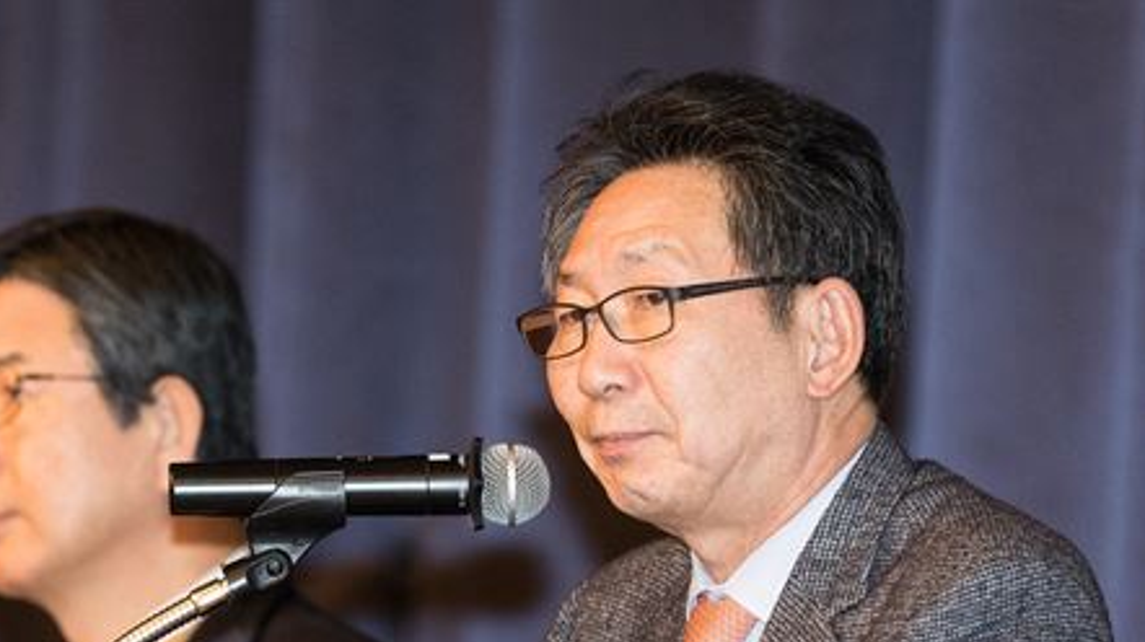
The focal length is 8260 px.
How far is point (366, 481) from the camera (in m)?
5.235
